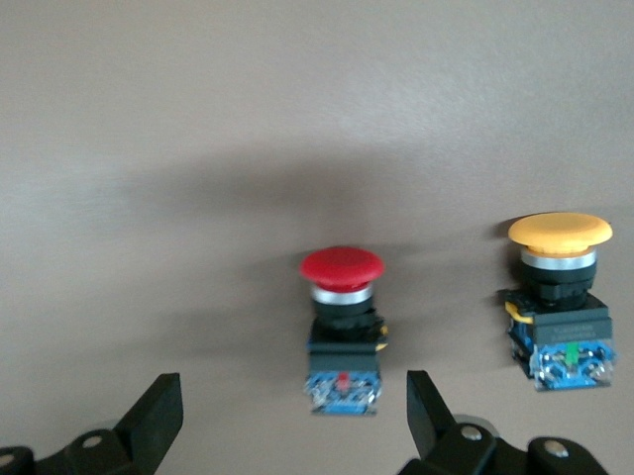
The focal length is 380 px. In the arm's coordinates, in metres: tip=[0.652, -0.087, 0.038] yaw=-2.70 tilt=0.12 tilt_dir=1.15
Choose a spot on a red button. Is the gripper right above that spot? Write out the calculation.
Red button: pixel (343, 327)
Where the gripper would land: (305, 334)
Gap right in the picture ≈ 0.021 m
Gap up in the picture ≈ 0.016 m
Picture right, in the arm's axes = (cos(yaw), sin(yaw)) = (cos(-2.70), sin(-2.70)) = (-0.904, -0.427)
Picture up, in the arm's axes = (-sin(yaw), cos(yaw)) = (0.427, -0.904)
Move = gap right × picture right + gap up × picture up = 0.021 × (-0.904, -0.427) + 0.016 × (0.427, -0.904) = (-0.012, -0.023) m
Goal = tip + move = (0.652, -0.087) + (-0.012, -0.023) = (0.640, -0.110) m
Distance to move = √((-0.012)² + (-0.023)²) = 0.026 m
Lined up (within 0.02 m)? 0.026 ≥ 0.02, so no
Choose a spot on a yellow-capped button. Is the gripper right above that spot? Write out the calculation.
Yellow-capped button: pixel (560, 297)
Where the gripper would land: (305, 334)
Gap right in the picture ≈ 0.114 m
Gap up in the picture ≈ 0.032 m
Picture right, in the arm's axes = (cos(yaw), sin(yaw)) = (cos(-2.70), sin(-2.70)) = (-0.904, -0.427)
Picture up, in the arm's axes = (-sin(yaw), cos(yaw)) = (0.427, -0.904)
Move = gap right × picture right + gap up × picture up = 0.114 × (-0.904, -0.427) + 0.032 × (0.427, -0.904) = (-0.089, -0.078) m
Goal = tip + move = (0.652, -0.087) + (-0.089, -0.078) = (0.563, -0.165) m
Distance to move = √((-0.089)² + (-0.078)²) = 0.118 m
Lined up (within 0.02 m)? 0.118 ≥ 0.02, so no
